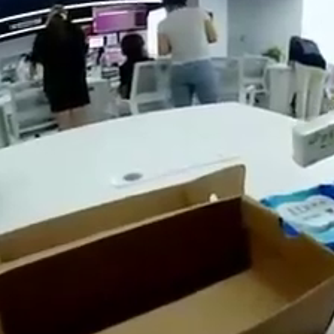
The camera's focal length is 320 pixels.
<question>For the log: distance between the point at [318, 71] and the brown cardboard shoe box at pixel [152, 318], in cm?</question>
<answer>The distance of the point at [318, 71] from the brown cardboard shoe box at pixel [152, 318] is about 429.1 cm.</answer>
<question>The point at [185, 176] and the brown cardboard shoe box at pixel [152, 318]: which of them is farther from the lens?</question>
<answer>Between the point at [185, 176] and the brown cardboard shoe box at pixel [152, 318], the greater distance from the camera belongs to the point at [185, 176].</answer>
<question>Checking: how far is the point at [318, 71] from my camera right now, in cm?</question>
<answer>The distance from the camera to the point at [318, 71] is 378.2 cm.</answer>
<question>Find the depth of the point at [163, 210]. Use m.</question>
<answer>The point at [163, 210] appears at a camera distance of 0.474 m.</answer>
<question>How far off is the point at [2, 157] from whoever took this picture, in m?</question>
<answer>The camera sees the point at [2, 157] at a depth of 0.926 m.</answer>
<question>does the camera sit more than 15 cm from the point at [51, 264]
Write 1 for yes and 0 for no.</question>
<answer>1</answer>
